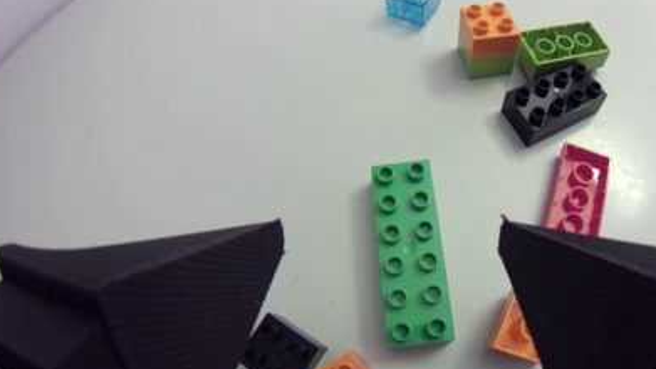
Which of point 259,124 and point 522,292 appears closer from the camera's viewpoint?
point 522,292

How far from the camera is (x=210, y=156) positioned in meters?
0.252

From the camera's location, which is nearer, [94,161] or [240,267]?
[240,267]

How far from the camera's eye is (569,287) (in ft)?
0.222

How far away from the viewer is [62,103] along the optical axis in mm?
329

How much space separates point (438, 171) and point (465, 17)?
0.098 meters

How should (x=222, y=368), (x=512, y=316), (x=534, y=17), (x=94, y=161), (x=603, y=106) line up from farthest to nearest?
(x=94, y=161), (x=534, y=17), (x=603, y=106), (x=512, y=316), (x=222, y=368)

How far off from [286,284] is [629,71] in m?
0.277

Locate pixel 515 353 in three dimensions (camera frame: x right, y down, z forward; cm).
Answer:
(7.9, 7.8, 14.3)

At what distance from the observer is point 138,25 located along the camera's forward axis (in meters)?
0.349

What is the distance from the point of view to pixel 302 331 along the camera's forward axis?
0.191 m

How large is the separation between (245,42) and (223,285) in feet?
0.835

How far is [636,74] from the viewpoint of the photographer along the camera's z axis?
20.3cm

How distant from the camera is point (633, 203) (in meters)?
0.172

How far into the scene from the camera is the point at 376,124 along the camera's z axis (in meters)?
0.234

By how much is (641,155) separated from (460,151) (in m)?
0.124

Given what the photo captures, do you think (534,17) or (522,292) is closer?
(522,292)

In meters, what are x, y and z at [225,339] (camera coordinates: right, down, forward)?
(-0.025, 0.038, 0.085)

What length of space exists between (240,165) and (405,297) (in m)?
0.135

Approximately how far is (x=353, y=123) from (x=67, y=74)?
34.6 centimetres

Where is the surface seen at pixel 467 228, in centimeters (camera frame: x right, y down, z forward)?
(7.4, 2.5, 19.5)

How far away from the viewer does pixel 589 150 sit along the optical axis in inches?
7.08

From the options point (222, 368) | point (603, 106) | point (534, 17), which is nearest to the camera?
point (222, 368)
